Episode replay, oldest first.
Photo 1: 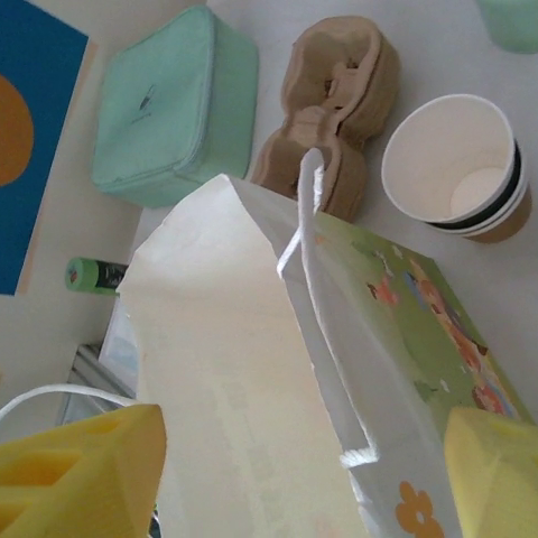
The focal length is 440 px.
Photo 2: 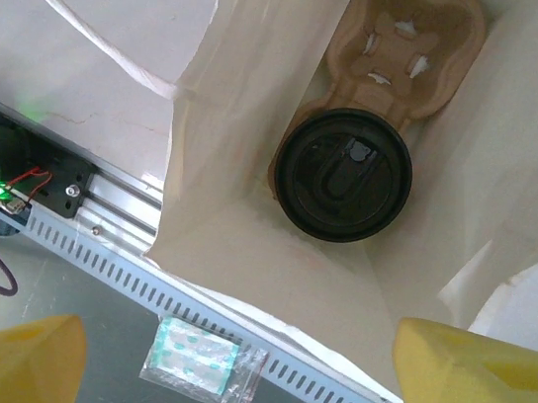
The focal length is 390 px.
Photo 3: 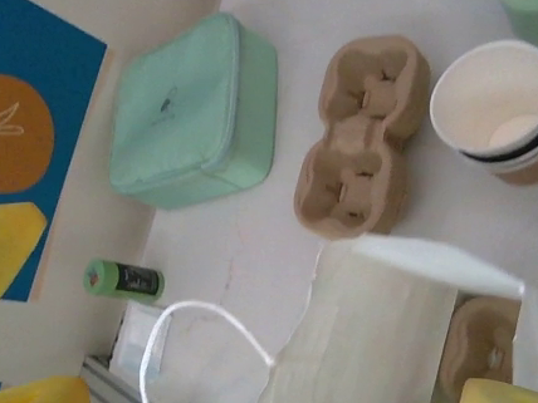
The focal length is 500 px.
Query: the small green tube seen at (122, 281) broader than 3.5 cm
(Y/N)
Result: Y
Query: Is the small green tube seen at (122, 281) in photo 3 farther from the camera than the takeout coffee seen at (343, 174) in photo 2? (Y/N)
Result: Y
